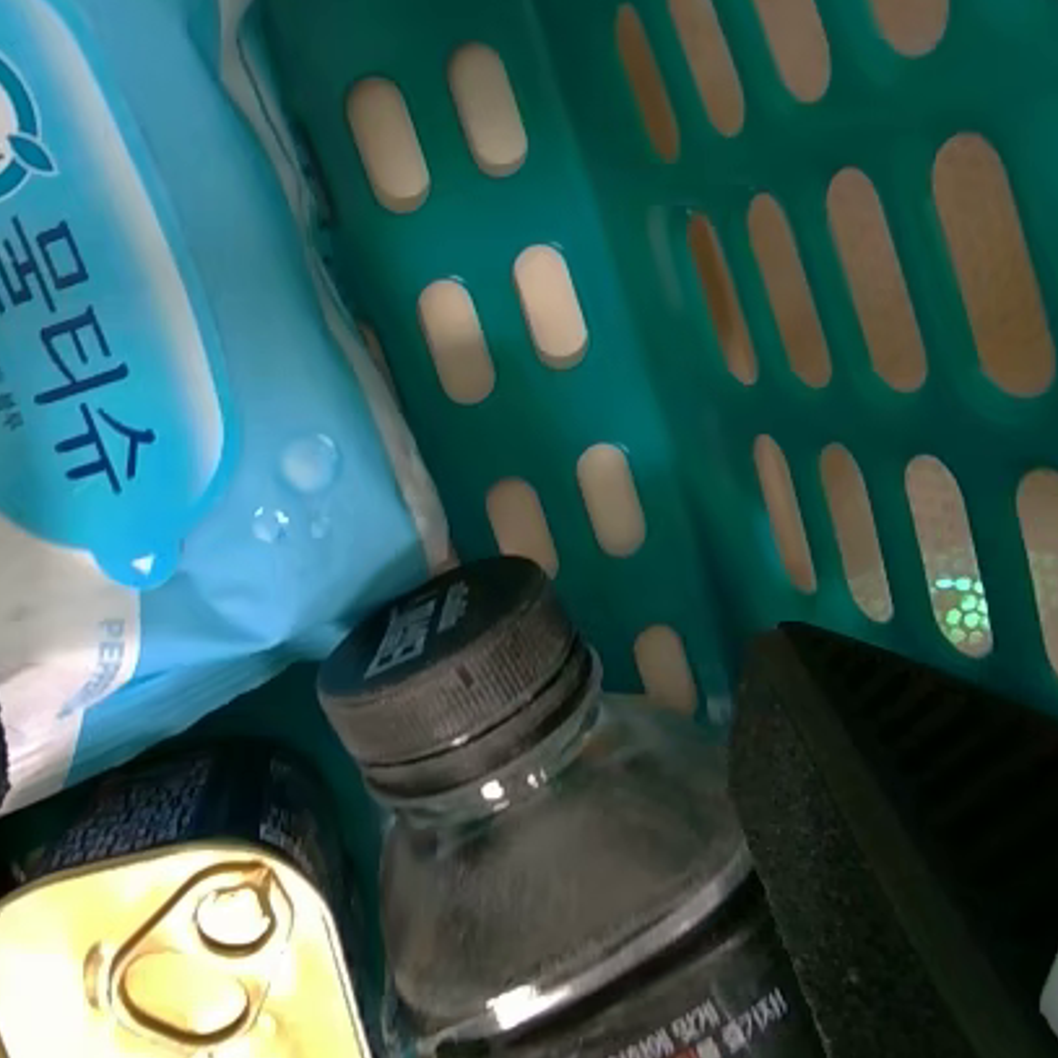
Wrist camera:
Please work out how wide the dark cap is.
around 3.8 cm

